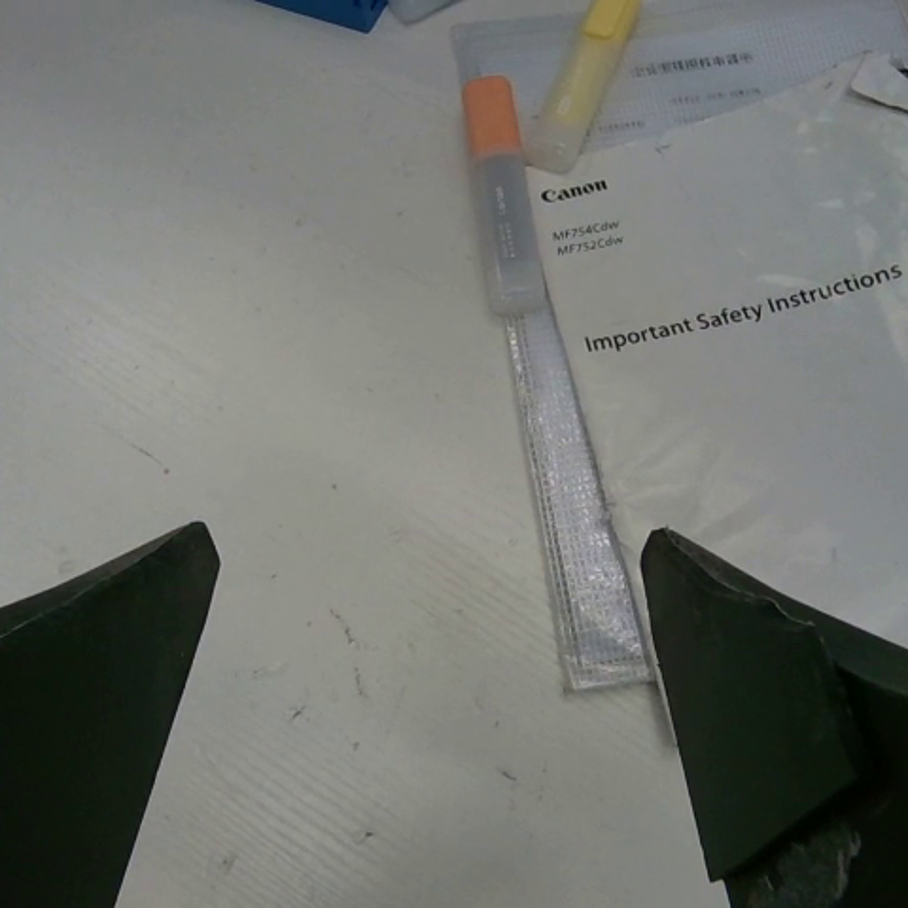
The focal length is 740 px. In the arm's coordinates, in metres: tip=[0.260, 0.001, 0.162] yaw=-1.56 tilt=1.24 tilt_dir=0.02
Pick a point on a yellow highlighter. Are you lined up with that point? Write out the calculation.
Yellow highlighter: at (591, 65)
Spot straight below the gripper: (449, 637)
Error right in the picture ≈ 0.065 m
Error up in the picture ≈ 0.261 m
Picture right, in the arm's axes = (cos(yaw), sin(yaw)) = (cos(-1.56), sin(-1.56)) = (0.011, -1.000)
Picture up, in the arm's axes = (-sin(yaw), cos(yaw)) = (1.000, 0.011)
Move = error right × picture right + error up × picture up = 0.065 × (0.011, -1.000) + 0.261 × (1.000, 0.011) = (0.262, -0.062) m
Target = tip + move = (0.260, 0.001) + (0.262, -0.062) = (0.522, -0.061) m
Length of the move = √(0.262² + (-0.062)²) = 0.269 m
Lined up (within 0.02 m)? 0.269 ≥ 0.02, so no
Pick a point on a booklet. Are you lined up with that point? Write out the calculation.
Booklet: at (804, 345)
Spot straight below the gripper: (449, 637)
Error right in the picture ≈ 0.147 m
Error up in the picture ≈ 0.117 m
Picture right, in the arm's axes = (cos(yaw), sin(yaw)) = (cos(-1.56), sin(-1.56)) = (0.011, -1.000)
Picture up, in the arm's axes = (-sin(yaw), cos(yaw)) = (1.000, 0.011)
Move = error right × picture right + error up × picture up = 0.147 × (0.011, -1.000) + 0.117 × (1.000, 0.011) = (0.119, -0.146) m
Target = tip + move = (0.260, 0.001) + (0.119, -0.146) = (0.379, -0.145) m
Length of the move = √(0.119² + (-0.146)²) = 0.188 m
Lined up (within 0.02 m)? 0.188 ≥ 0.02, so no
